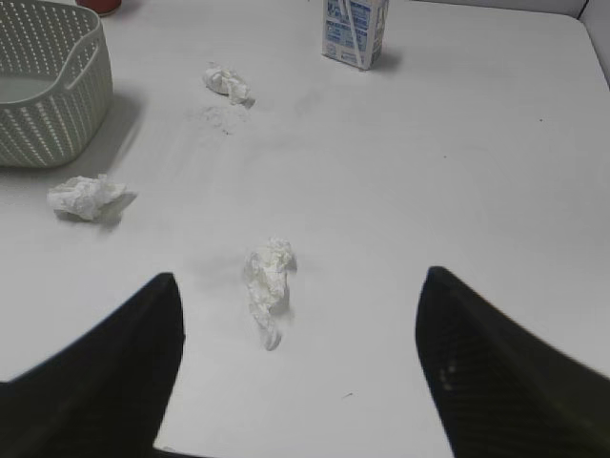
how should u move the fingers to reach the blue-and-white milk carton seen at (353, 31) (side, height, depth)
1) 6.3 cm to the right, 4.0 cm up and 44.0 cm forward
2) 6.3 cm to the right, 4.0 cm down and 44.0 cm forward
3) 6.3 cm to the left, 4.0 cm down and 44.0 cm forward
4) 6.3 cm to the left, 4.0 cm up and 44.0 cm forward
1
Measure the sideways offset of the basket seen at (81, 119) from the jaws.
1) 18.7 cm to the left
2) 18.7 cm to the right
1
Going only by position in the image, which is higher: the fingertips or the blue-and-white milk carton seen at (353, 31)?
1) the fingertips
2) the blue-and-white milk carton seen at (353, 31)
2
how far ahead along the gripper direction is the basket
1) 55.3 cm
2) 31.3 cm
2
